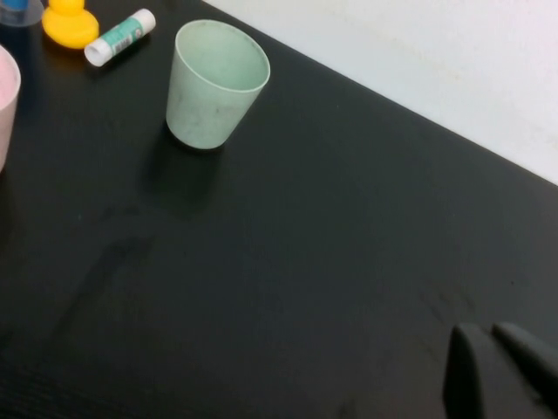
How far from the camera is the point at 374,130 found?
0.679m

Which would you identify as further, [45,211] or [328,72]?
[328,72]

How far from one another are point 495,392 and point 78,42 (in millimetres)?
557

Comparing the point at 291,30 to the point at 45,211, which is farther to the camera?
the point at 291,30

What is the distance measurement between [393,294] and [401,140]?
237mm

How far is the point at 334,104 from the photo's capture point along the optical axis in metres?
0.675

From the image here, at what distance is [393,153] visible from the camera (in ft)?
2.195

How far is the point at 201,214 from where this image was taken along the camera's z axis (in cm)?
49.7

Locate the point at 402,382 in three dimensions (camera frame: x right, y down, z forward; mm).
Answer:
(120, 154, 487)

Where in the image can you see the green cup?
[211,83]

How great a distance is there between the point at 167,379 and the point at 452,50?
54.5cm

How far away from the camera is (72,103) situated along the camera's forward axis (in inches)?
19.99

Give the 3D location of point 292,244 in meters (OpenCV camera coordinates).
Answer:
(0.020, 0.029, 0.521)

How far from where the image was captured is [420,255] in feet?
1.923

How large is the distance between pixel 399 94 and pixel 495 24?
0.492 ft

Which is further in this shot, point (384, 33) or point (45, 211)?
point (384, 33)

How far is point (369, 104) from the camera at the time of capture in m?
0.706

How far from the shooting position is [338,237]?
0.551m
